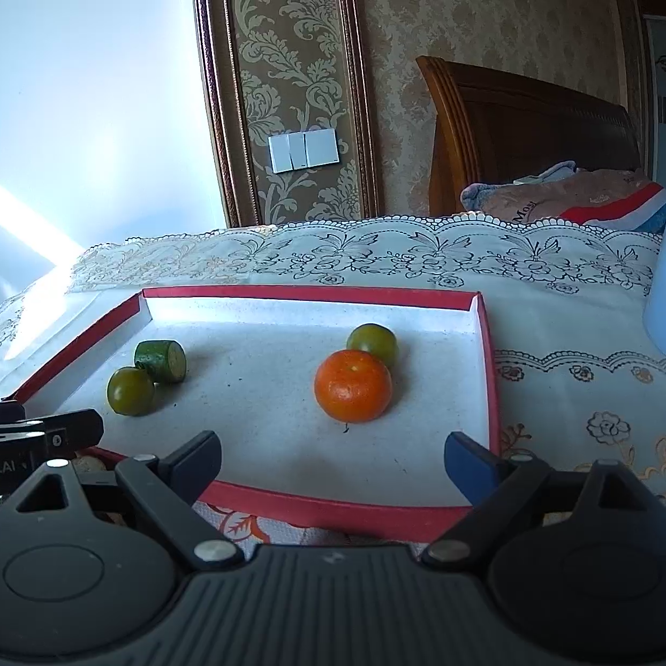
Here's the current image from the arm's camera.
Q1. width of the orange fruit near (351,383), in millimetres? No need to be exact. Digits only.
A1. 43

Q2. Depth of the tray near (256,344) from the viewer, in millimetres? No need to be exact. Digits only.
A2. 314

